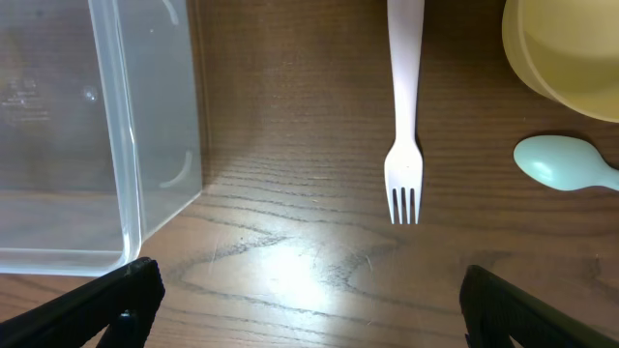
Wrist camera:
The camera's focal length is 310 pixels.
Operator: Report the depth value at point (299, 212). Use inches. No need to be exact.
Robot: It's roughly 9 inches from the lens.
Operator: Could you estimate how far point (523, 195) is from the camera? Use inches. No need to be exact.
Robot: 8 inches or so.
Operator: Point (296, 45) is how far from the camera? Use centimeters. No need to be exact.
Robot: About 21 centimeters from the camera.
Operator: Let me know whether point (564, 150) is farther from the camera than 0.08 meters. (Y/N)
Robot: Y.
